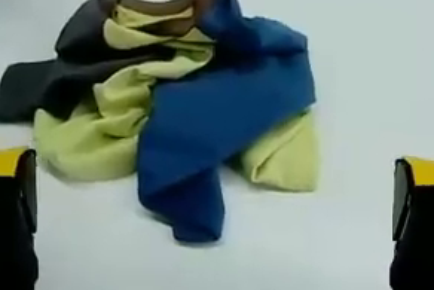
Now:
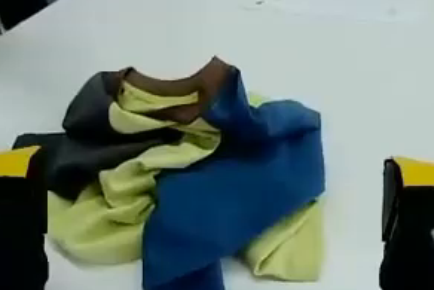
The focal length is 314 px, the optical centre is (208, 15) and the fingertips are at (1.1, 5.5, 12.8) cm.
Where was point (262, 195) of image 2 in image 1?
[255, 103]
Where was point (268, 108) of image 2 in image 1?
[260, 21]
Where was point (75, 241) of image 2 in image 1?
[67, 155]
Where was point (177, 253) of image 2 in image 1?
[173, 160]
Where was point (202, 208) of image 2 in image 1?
[198, 116]
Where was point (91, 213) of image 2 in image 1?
[84, 125]
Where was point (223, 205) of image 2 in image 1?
[218, 113]
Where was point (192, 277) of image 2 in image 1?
[188, 183]
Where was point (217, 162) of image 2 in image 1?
[210, 74]
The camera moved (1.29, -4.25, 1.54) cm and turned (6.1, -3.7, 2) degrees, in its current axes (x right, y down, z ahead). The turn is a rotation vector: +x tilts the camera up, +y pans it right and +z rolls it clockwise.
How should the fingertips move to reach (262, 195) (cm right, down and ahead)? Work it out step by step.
In image 1: (255, 103)
Lens distortion: too large to triangulate
Depth by eye ≈ 19.2 cm
Right of the camera ≈ 3.8 cm
Down from the camera ≈ 12.6 cm
Offset = (right, down, depth) − fingertips = (3.8, 12.6, 19.2) − (1.1, 5.5, 12.8) = (2.7, 7.1, 6.4) cm
Between the fingers? no
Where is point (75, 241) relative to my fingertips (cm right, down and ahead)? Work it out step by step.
In image 1: (67, 155)
Lens distortion: too large to triangulate
Depth by eye ≈ 17.0 cm
Right of the camera ≈ -9.8 cm
Down from the camera ≈ 16.5 cm
Offset = (right, down, depth) − fingertips = (-9.8, 16.5, 17.0) − (1.1, 5.5, 12.8) = (-10.9, 11.0, 4.2) cm
Between the fingers? no
